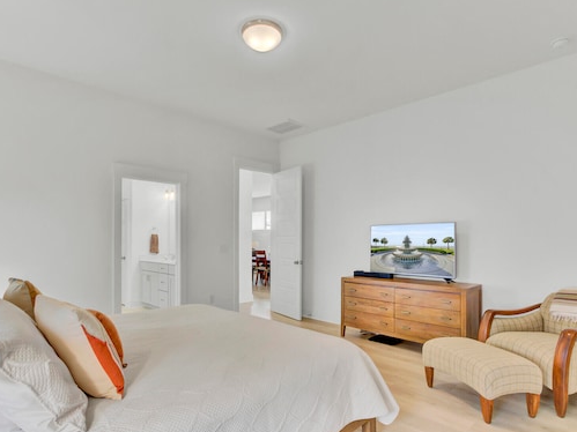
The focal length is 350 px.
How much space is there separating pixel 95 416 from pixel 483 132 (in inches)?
153

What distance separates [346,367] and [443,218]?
2581 mm

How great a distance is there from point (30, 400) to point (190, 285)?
3482mm

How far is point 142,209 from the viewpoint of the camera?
634cm

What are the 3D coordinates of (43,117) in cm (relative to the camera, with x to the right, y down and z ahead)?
(-237, -95, 346)

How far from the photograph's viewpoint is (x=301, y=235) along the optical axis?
16.7 feet

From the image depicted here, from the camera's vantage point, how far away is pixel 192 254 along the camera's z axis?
14.9ft

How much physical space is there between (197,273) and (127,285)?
2.11 metres

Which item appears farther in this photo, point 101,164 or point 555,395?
point 101,164

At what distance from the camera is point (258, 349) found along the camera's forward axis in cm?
186

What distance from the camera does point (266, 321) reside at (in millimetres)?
2505

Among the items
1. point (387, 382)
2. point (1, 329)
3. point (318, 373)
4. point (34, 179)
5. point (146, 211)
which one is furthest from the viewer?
point (146, 211)

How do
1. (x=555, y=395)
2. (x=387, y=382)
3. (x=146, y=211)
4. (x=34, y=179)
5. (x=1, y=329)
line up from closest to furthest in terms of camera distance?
(x=1, y=329) → (x=555, y=395) → (x=387, y=382) → (x=34, y=179) → (x=146, y=211)

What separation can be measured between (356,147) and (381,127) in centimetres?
41

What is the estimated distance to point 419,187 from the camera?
13.4 ft

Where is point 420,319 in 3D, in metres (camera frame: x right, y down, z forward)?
(1.32, 1.04, 3.53)

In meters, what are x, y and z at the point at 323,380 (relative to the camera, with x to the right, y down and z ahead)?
(0.17, 0.79, 1.69)

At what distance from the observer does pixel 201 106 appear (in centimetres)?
426

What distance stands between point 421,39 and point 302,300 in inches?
145

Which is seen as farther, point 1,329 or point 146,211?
point 146,211

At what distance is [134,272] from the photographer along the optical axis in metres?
6.06

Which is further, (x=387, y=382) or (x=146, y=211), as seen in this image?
(x=146, y=211)

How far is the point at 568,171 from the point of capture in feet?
10.1
